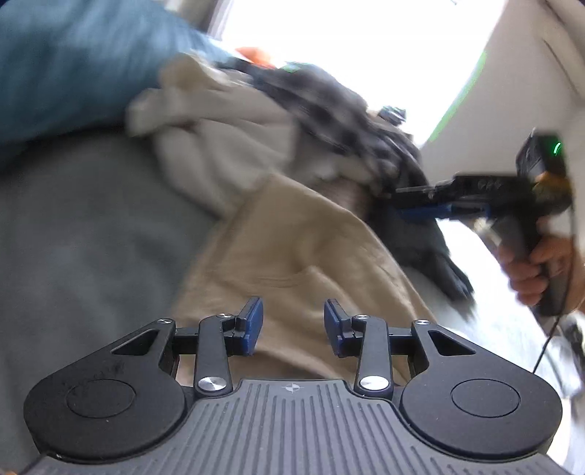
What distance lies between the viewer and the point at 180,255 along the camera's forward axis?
0.752ft

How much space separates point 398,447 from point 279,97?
0.41m

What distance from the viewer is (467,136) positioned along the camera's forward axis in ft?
5.01

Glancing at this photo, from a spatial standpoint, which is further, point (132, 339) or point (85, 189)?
point (85, 189)

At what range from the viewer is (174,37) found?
0.36 metres

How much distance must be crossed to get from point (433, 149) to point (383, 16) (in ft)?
4.21

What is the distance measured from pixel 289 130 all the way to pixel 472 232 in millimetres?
1236

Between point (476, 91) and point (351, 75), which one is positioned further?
point (351, 75)

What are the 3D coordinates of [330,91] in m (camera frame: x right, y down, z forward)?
(0.055, -0.226, 0.367)

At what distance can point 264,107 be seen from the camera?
34.7 centimetres

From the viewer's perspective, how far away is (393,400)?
0.196ft

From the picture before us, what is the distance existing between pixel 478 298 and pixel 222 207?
1.873 feet

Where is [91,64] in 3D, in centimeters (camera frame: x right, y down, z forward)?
(-23.3, -20.6, 20.2)

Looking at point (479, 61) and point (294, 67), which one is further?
point (479, 61)

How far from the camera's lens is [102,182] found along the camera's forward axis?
0.778 feet

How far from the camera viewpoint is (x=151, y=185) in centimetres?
27.7

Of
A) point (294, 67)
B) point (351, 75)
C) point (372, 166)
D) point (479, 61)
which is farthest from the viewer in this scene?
point (351, 75)

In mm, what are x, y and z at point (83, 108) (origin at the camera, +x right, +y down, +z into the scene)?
(-257, -164, 235)

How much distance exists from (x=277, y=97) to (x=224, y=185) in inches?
6.54

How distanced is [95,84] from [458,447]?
15.95 inches

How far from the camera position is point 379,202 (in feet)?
1.57

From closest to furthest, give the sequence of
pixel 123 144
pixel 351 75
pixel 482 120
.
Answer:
1. pixel 123 144
2. pixel 482 120
3. pixel 351 75

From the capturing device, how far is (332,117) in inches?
14.37
